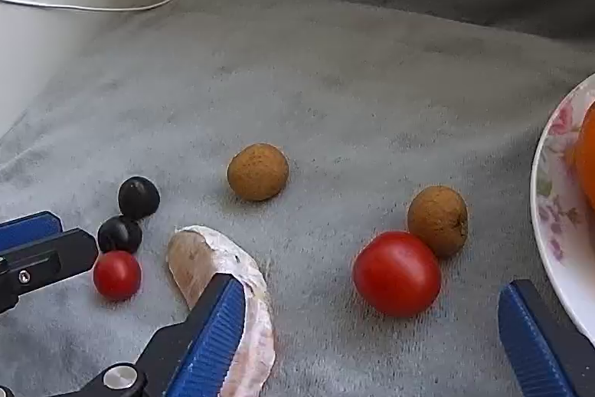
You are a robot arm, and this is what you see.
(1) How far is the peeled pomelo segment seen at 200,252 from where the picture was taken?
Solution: 0.189 metres
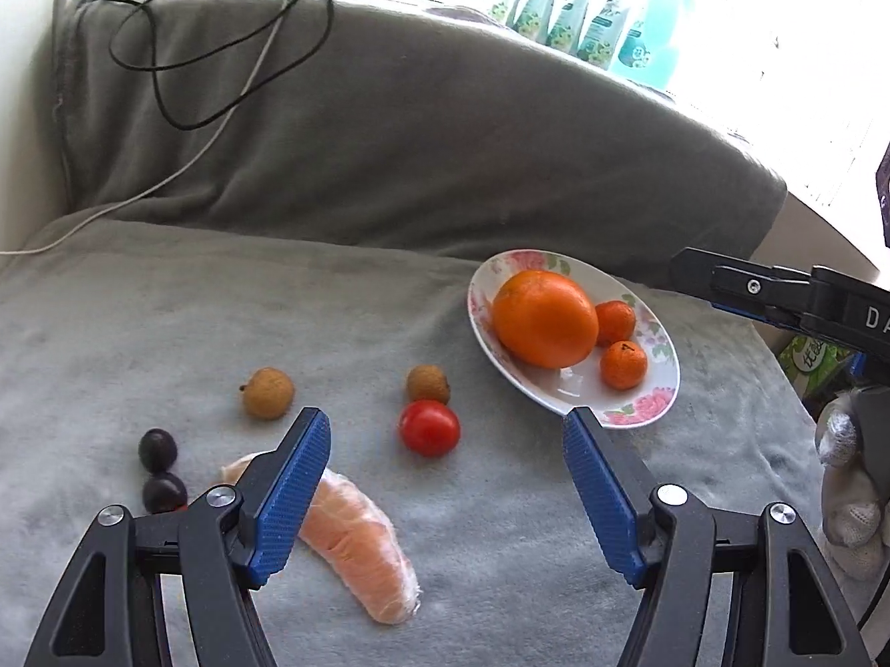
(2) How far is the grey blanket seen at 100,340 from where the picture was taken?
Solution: 0.193 metres
